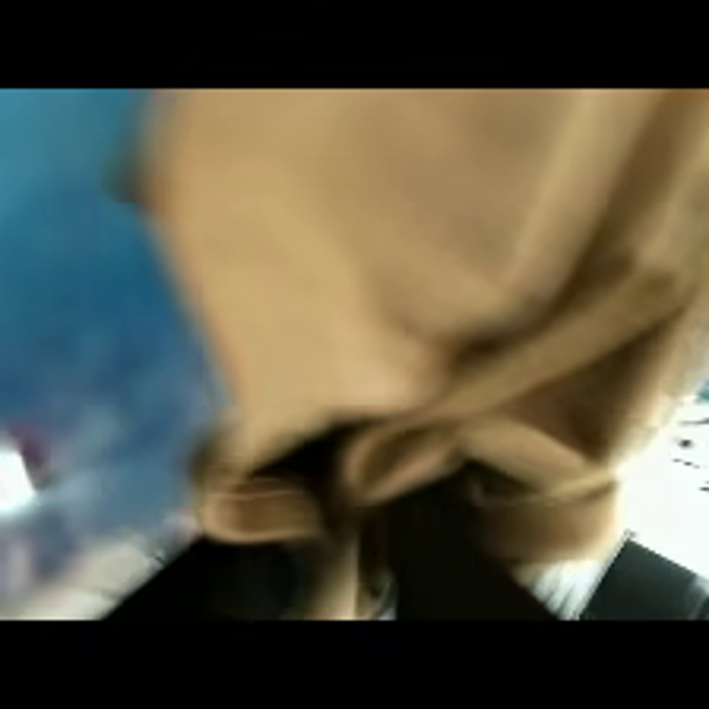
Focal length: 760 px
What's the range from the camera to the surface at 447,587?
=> 11.8 centimetres
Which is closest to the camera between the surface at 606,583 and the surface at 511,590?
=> the surface at 511,590
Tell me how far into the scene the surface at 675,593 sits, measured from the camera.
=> 59.4 centimetres
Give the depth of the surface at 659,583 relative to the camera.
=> 60.2 centimetres
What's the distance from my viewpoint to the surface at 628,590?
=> 60.1 centimetres
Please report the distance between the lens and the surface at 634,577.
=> 60.8 centimetres
